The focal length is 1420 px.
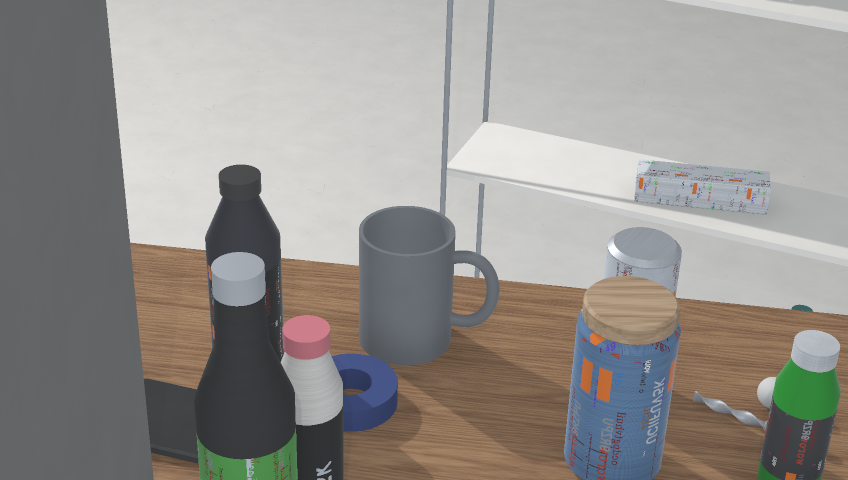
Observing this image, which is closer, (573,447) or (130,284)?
(130,284)

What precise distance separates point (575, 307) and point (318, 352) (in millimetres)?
351

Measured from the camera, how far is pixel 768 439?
982mm

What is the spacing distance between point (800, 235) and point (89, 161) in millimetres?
1287

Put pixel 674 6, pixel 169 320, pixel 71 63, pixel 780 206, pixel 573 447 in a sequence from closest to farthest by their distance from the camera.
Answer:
pixel 71 63
pixel 573 447
pixel 169 320
pixel 780 206
pixel 674 6

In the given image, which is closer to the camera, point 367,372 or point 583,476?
point 583,476

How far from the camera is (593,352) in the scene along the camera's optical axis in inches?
36.85

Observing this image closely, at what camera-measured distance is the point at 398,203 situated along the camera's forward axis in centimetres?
253.8

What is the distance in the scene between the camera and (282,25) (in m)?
3.197

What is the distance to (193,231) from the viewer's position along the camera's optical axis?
8.006 feet

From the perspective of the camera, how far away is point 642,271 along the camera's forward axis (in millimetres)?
998

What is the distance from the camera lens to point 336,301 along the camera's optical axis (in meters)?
1.181

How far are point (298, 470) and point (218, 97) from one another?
2.030 m

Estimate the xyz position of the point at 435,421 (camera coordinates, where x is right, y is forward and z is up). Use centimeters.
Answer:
(0.9, 105.1, -13.4)

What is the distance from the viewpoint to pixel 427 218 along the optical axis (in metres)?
1.116

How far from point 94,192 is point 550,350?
1.531 feet

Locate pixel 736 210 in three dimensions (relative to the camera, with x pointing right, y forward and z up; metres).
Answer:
(0.419, 1.904, 0.040)
